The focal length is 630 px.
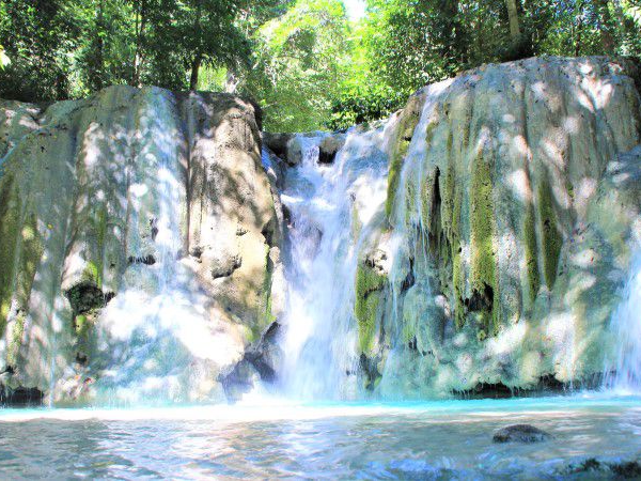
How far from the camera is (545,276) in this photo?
9.83m

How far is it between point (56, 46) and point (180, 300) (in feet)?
35.6

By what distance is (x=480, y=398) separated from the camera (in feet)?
30.6

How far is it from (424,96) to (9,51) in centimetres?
1137

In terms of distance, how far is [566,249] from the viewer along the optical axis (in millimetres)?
10038

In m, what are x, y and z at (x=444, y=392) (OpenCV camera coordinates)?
(1.87, 2.29, 9.58)

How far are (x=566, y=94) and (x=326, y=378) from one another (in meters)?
6.64

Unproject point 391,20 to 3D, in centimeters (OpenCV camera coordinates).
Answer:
(242, -748, 2165)

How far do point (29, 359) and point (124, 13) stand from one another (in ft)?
56.4

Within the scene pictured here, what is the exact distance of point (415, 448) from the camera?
12.6 feet

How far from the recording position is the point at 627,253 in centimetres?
955

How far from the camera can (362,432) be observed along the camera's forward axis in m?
4.91

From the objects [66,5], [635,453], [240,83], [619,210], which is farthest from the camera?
[240,83]

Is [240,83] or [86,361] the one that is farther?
[240,83]

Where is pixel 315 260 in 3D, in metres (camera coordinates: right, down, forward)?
(-0.11, 0.42, 13.60)

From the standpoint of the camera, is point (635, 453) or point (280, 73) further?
point (280, 73)

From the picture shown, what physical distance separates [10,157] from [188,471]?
11.3 metres

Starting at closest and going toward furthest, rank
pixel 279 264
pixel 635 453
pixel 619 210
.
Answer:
pixel 635 453, pixel 619 210, pixel 279 264

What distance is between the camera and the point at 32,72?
58.0 feet

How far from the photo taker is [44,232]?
39.9 ft

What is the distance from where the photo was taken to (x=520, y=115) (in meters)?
11.1

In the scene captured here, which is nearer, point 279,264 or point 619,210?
point 619,210

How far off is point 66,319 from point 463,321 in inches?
280
